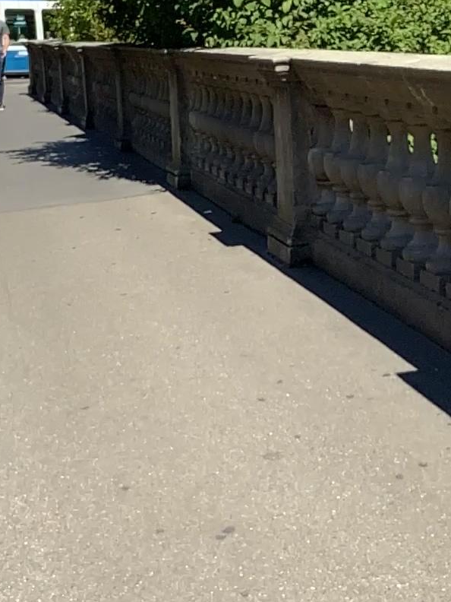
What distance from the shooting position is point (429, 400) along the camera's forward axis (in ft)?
13.4

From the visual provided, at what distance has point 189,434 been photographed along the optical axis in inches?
152

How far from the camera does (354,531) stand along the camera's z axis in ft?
10.1

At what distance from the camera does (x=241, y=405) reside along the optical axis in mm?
4120

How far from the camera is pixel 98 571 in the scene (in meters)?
2.97

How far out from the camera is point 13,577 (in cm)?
297
